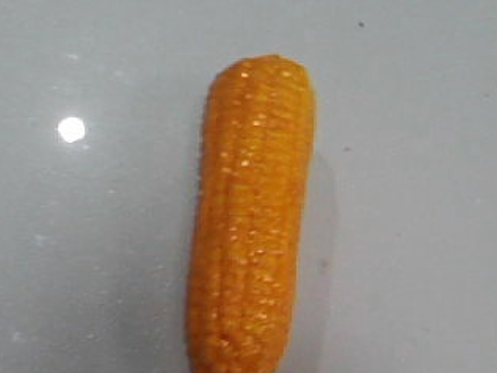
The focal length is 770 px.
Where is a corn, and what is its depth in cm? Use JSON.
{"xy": [262, 101], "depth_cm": 28.6}
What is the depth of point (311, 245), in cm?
31.3
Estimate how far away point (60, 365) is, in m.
0.297
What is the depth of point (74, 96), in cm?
34.2
